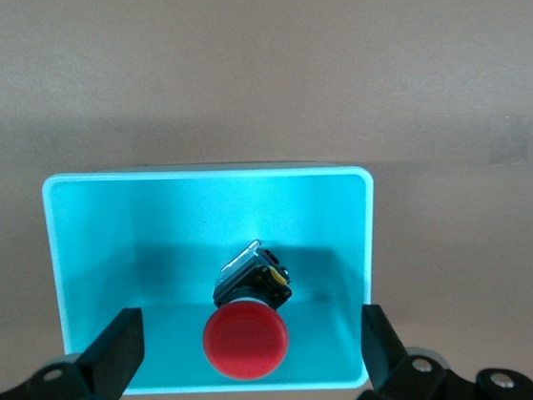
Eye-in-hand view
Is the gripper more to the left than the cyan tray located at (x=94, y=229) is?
no
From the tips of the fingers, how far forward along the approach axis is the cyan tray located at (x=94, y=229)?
29 mm
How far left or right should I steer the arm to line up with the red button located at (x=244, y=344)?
4 mm to the left
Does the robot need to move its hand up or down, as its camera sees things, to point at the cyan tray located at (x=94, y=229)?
up
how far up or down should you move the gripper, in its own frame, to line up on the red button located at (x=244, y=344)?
13 mm down
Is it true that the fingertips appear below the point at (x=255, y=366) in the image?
no
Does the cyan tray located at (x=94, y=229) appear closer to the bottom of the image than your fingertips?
no
